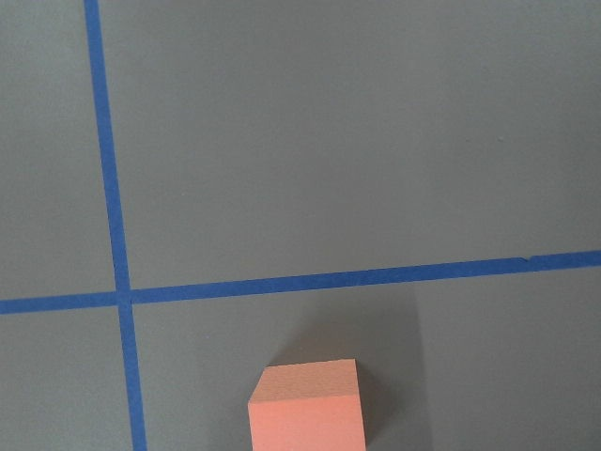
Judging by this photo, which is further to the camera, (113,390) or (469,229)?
(113,390)

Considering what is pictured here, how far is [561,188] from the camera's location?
0.900 feet

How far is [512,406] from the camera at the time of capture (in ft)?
0.92

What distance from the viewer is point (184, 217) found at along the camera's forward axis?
294mm

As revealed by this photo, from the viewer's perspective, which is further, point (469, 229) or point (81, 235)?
point (81, 235)

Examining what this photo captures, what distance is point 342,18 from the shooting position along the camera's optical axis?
281mm

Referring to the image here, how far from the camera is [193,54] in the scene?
0.950 feet

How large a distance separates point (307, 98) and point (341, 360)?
0.17m

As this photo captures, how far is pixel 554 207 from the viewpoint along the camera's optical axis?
275 millimetres

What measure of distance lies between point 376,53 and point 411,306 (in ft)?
0.54

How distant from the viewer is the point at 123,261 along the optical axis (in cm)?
29.9

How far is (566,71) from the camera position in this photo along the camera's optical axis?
27.2cm

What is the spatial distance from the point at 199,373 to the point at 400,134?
0.684ft

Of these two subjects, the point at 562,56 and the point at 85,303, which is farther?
the point at 85,303

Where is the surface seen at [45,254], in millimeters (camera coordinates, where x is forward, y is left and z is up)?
(303, 178, -19)

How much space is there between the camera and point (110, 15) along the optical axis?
0.962ft

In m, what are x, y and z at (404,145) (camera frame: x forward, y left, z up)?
(0.281, -0.067, 0.053)

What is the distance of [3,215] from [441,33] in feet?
1.05

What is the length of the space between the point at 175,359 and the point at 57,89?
0.20m

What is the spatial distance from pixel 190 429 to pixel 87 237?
150 millimetres

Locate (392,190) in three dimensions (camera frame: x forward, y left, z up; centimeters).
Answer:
(28.3, -6.0, 2.4)
